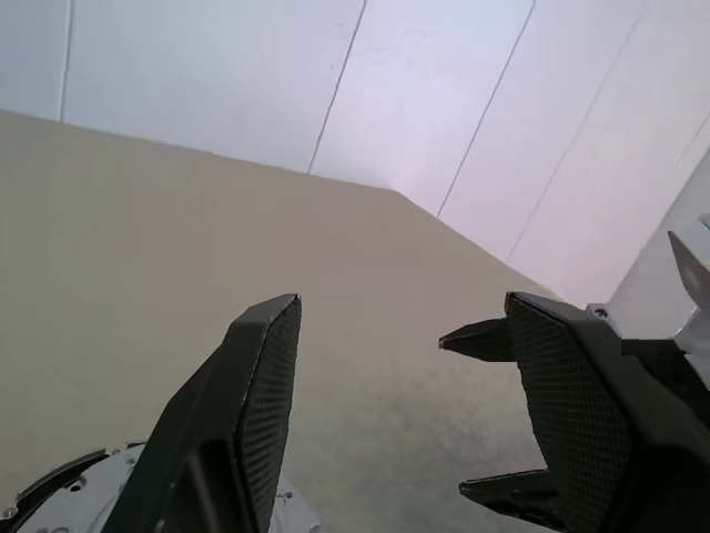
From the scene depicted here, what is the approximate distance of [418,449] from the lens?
0.267 m

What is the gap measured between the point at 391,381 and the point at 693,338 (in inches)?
7.51

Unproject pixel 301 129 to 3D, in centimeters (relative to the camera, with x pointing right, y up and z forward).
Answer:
(-9.7, 24.6, 76.7)

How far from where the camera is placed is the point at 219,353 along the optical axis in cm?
7.3

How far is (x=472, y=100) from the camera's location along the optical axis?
925 mm

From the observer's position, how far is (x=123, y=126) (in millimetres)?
611

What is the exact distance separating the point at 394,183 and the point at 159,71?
0.504 meters

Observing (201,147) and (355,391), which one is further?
(201,147)

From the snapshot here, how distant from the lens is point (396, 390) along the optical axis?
0.313 metres

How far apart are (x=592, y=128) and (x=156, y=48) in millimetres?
1017

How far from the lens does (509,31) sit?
0.876m

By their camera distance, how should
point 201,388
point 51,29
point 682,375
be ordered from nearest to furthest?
1. point 201,388
2. point 682,375
3. point 51,29

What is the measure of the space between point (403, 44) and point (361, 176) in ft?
0.828

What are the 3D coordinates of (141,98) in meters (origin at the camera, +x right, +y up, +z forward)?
(-0.301, 0.240, 0.605)

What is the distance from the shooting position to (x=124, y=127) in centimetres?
61.2

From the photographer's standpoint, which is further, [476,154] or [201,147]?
[476,154]

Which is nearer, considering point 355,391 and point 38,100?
point 355,391

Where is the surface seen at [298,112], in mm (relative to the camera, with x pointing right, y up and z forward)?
(-98, 269, 748)

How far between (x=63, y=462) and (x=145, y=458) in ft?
0.524

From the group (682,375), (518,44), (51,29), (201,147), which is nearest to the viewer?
(682,375)

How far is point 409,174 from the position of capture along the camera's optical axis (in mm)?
954

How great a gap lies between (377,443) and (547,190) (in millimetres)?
1066

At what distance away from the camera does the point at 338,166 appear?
0.849 m
